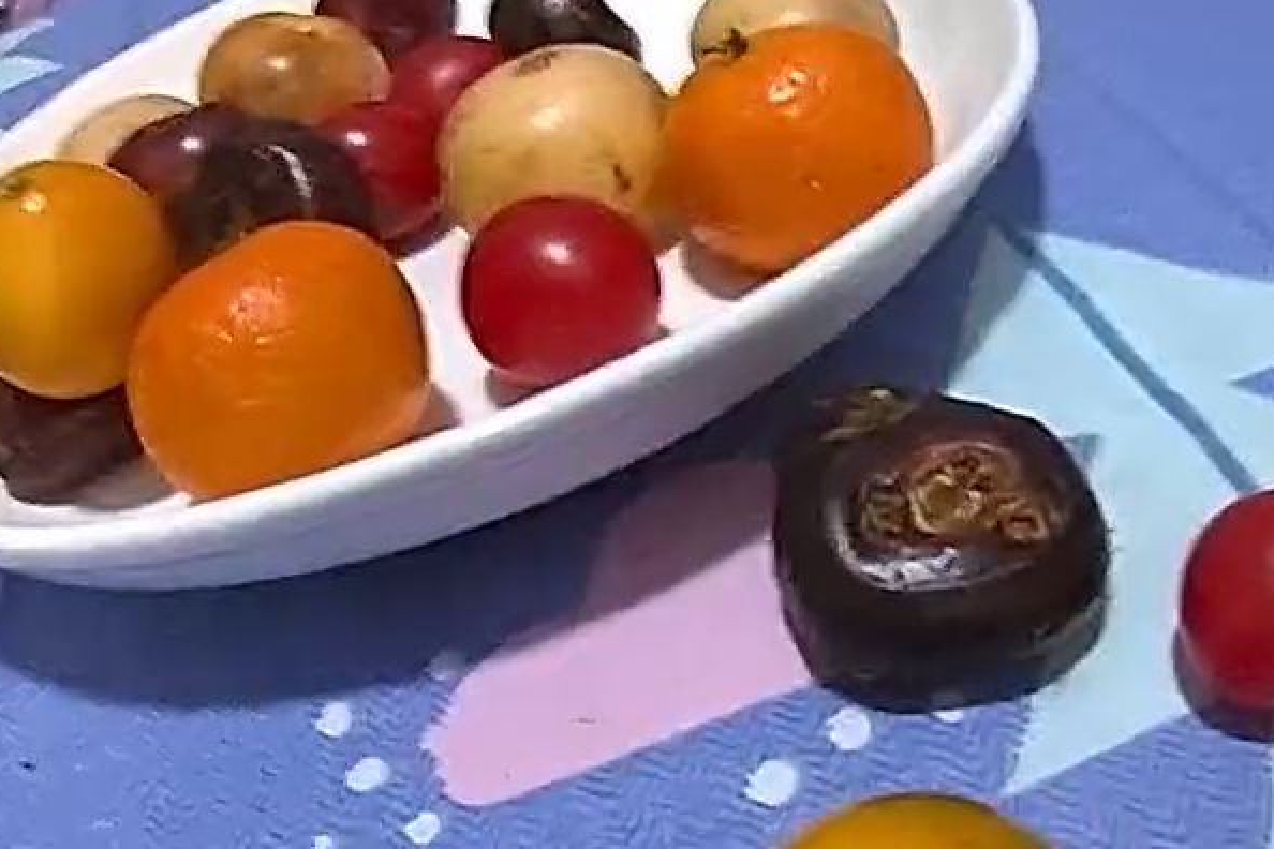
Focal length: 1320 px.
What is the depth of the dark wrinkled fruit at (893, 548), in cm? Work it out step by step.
True size ~ 4.3 cm
Endpoints: (775, 548), (1109, 548)
Size in pixels = 1109 - 775 = 334 px
Distance from the camera = focal length * true size / size in pixels = 1320 * 4.3 / 334 = 17.0 cm
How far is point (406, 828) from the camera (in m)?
0.167
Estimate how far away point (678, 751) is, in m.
0.170
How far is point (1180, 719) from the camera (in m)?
0.163
